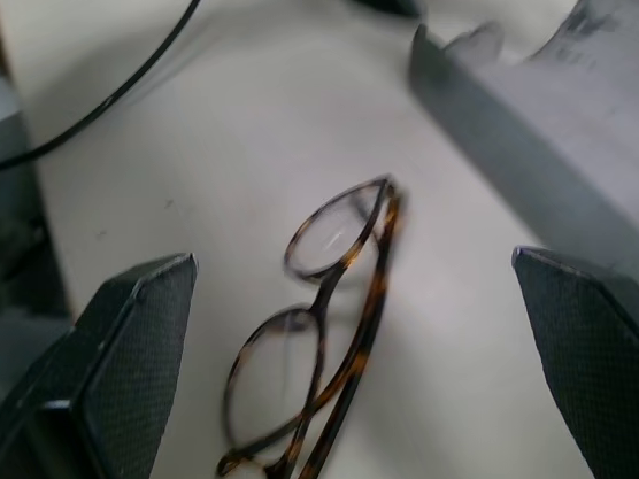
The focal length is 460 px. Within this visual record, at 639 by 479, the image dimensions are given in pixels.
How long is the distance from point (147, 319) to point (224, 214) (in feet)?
0.53

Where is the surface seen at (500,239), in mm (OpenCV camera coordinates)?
(78, 0, 195)

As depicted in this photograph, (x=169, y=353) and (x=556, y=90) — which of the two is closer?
(x=169, y=353)

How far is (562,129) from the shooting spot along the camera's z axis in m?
0.23

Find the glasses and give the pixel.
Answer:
[361,304]

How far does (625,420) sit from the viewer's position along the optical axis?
65 millimetres

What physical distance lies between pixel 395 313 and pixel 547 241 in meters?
0.07

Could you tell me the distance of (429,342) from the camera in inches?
6.80

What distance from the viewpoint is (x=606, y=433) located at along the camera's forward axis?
69 mm

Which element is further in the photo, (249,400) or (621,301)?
(249,400)

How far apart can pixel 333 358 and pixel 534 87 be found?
0.18 metres

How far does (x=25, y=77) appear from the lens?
0.34m

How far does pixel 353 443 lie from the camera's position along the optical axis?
15.7 cm

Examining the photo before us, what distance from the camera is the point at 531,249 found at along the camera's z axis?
9.4cm

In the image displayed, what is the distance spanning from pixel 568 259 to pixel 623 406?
2.8 cm

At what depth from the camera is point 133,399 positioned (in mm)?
66

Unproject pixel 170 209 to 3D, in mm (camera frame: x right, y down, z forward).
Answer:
(-78, -16, 238)

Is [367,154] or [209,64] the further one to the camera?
[209,64]
